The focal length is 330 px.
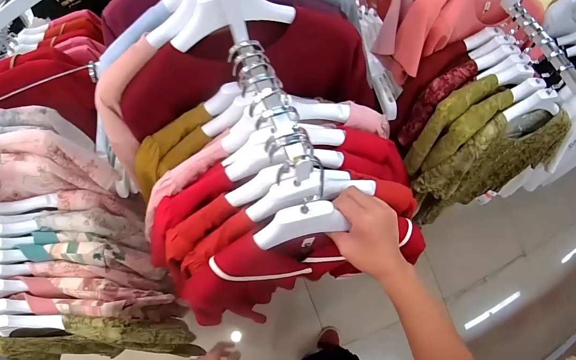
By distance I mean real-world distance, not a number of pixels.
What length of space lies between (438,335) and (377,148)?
32.5cm

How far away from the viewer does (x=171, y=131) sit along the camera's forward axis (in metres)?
0.52

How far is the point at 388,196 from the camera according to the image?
1.696 ft

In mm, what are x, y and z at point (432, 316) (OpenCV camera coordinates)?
(201, 174, 393)

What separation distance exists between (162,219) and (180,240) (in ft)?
0.17

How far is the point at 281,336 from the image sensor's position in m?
1.44

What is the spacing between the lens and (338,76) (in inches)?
22.21

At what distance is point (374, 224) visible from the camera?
1.335 feet

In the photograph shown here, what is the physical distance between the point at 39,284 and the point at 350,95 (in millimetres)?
663

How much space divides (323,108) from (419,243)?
0.26 meters

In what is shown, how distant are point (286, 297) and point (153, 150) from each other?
1093 mm

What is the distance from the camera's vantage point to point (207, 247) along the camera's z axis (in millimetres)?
480

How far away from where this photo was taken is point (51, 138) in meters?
0.46

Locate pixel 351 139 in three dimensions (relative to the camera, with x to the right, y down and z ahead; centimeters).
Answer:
(10.7, -7.0, 55.6)

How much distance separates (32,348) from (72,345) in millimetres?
160

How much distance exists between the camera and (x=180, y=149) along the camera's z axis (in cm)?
53.7

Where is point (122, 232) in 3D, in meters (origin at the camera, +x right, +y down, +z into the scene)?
(-0.335, 0.098, 0.611)

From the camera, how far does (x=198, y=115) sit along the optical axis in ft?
1.70
